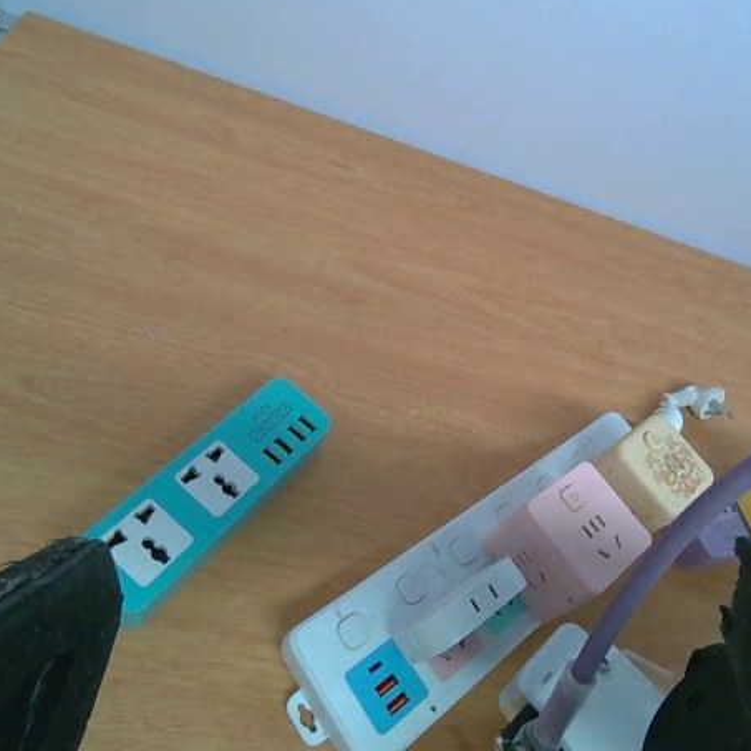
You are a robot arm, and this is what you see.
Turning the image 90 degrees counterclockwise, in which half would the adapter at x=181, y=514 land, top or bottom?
bottom
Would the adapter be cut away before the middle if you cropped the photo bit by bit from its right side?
no
